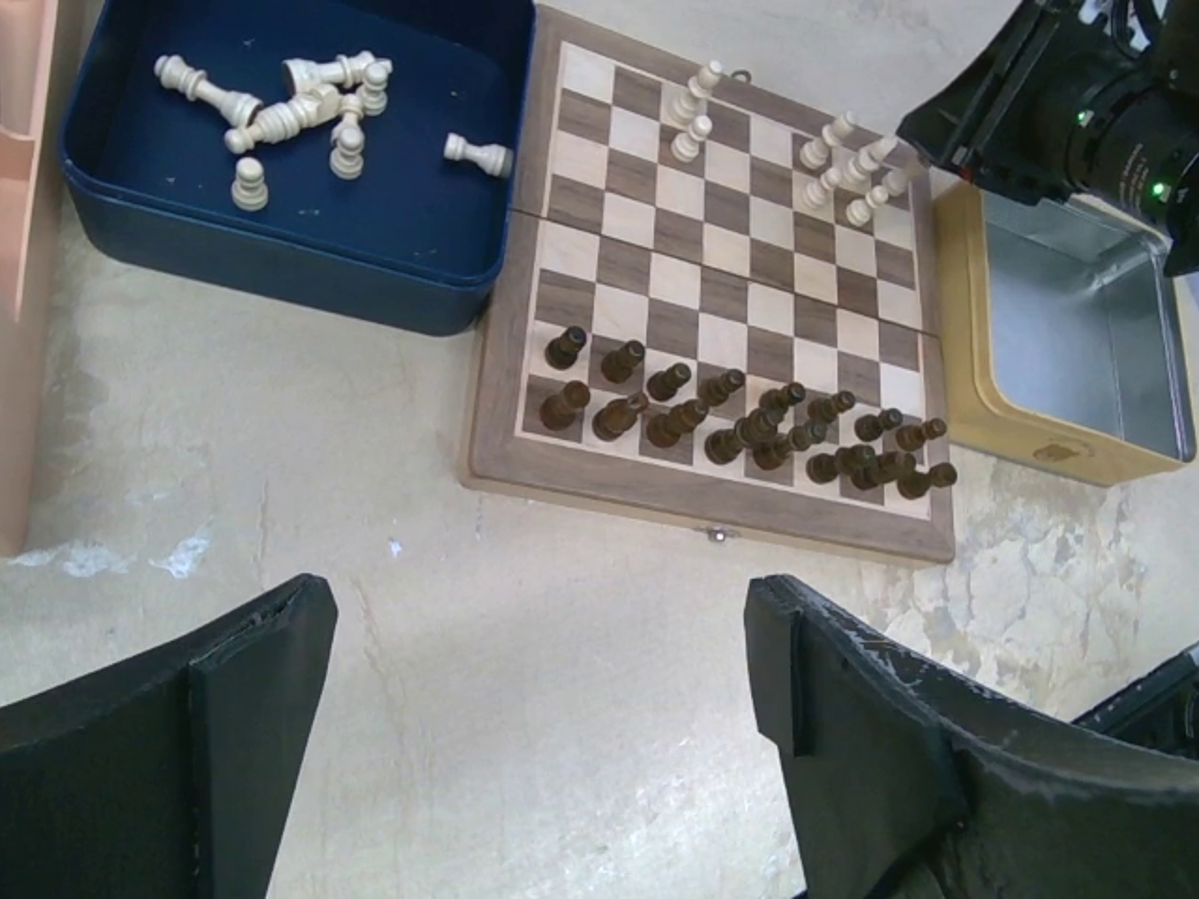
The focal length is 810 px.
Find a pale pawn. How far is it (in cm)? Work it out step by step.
Location: (493, 158)
Endpoints: (445, 143), (511, 165)
Span in the image = sqrt((511 - 445)**2 + (165 - 143)**2) = 70 px
Real span ~ 3.6 cm
Distance = focal length * real span / span in the image = 810 * 3.6 / 70 = 41.7 cm
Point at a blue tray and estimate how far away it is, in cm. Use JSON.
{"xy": [416, 238], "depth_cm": 41.8}
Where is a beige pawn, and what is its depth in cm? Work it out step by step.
Location: (178, 75)
Endpoints: (156, 64), (254, 116)
Span in the image = sqrt((254 - 156)**2 + (116 - 64)**2) = 111 px
Real span ~ 5.0 cm
Distance = focal length * real span / span in the image = 810 * 5.0 / 111 = 36.5 cm
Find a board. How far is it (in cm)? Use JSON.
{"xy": [669, 253], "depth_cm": 44.7}
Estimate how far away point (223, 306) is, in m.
0.374
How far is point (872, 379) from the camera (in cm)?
47.7
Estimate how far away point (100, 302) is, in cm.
35.4
